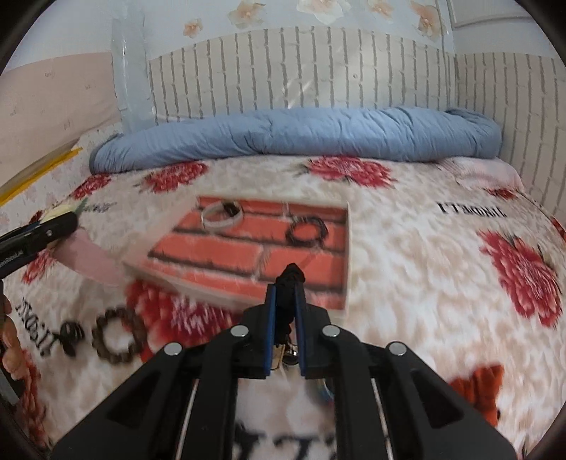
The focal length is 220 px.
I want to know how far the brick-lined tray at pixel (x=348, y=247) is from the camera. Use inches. 11.7
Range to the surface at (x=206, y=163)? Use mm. 746
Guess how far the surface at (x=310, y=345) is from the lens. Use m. 0.070
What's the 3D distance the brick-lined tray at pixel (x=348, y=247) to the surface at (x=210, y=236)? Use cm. 23.4
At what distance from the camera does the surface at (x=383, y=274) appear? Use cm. 27.8
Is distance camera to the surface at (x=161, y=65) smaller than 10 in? No
